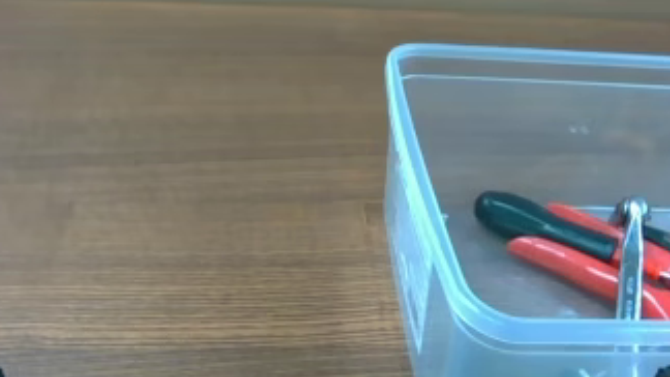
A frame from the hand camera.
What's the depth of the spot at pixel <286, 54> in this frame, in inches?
approximately 20.8 inches
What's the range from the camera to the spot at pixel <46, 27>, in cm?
approximately 52.8 centimeters
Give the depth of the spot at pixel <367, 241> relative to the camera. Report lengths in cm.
approximately 36.5 centimeters
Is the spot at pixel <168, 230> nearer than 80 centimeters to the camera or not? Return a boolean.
true
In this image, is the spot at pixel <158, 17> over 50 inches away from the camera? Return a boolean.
false
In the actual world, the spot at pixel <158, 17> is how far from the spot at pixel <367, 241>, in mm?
approximately 311 millimeters
